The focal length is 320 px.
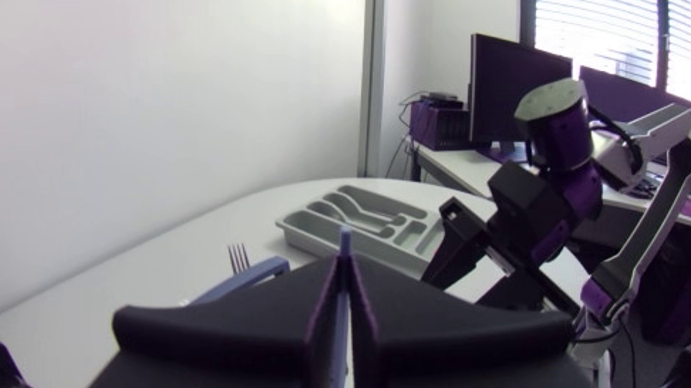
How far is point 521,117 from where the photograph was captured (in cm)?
21.7

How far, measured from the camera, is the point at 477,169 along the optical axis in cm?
124.5

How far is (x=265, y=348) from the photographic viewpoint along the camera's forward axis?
0.040 metres

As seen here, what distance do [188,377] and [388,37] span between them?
1.723 m

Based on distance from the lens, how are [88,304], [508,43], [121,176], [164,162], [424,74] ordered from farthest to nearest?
[424,74] > [508,43] > [164,162] > [121,176] > [88,304]

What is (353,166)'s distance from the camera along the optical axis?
150.1 cm

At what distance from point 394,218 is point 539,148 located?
623 mm

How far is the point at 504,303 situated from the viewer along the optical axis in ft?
0.664

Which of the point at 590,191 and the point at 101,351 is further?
the point at 101,351

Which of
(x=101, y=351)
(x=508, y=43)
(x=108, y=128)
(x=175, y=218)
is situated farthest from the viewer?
(x=508, y=43)

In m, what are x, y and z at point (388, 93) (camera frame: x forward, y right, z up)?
(1.667, 0.235, 0.542)

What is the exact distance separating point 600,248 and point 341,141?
2.061 m

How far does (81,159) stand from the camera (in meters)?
0.516

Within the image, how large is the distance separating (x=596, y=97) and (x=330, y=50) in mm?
1459

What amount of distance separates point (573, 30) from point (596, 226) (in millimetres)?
1430

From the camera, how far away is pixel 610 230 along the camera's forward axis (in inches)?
69.44

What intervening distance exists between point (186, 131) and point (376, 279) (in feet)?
2.621

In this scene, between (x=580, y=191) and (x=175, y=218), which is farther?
(x=175, y=218)

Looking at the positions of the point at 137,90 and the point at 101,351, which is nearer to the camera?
the point at 101,351

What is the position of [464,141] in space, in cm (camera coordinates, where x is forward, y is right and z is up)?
(146.5, 57.2, 24.9)

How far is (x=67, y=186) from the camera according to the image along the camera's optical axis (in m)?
0.496

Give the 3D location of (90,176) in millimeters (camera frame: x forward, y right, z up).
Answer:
(543, -557, 30)

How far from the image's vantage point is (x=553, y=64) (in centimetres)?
122.7
